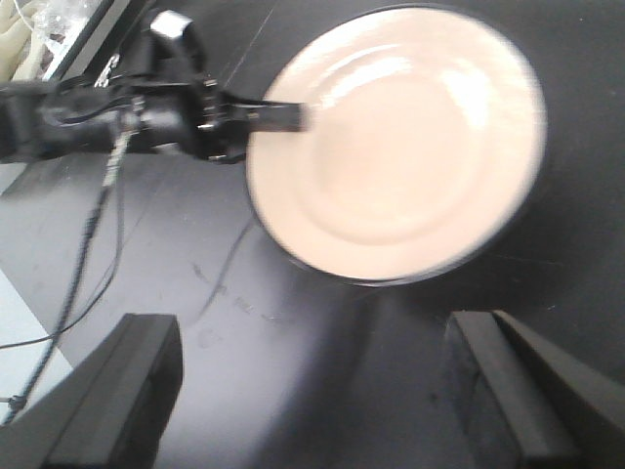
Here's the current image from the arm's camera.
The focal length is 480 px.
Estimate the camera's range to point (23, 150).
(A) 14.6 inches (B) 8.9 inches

(A) 14.6 inches

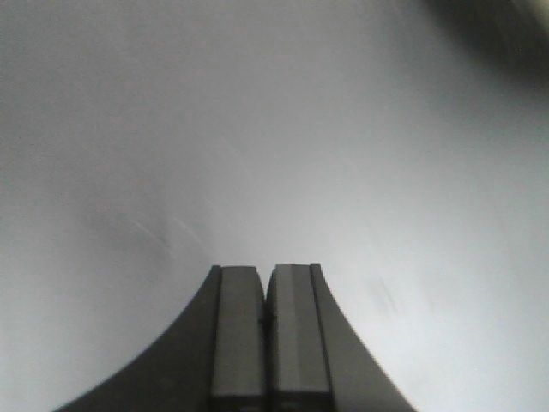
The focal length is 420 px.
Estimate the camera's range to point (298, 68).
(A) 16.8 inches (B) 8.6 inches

(B) 8.6 inches

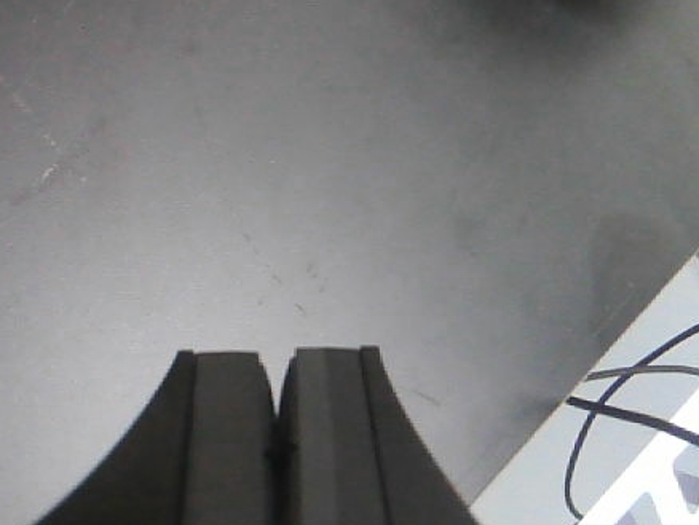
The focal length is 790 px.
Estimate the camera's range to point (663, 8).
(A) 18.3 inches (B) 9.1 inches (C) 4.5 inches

(A) 18.3 inches

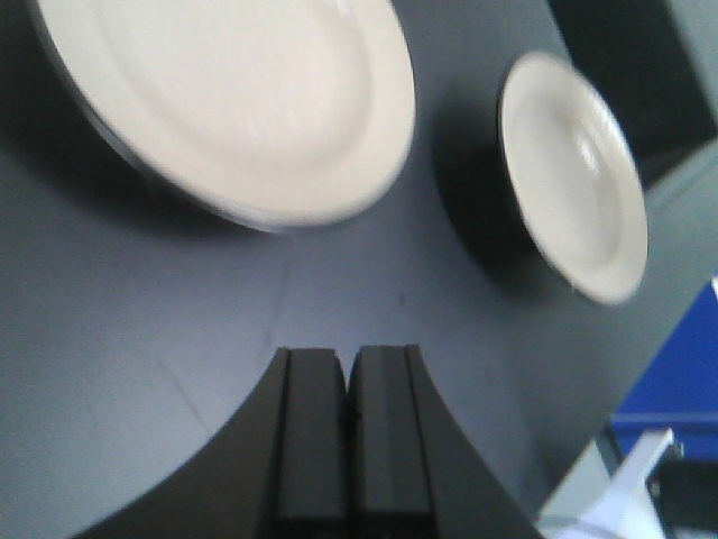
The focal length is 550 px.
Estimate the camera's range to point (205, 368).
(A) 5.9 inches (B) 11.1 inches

(B) 11.1 inches

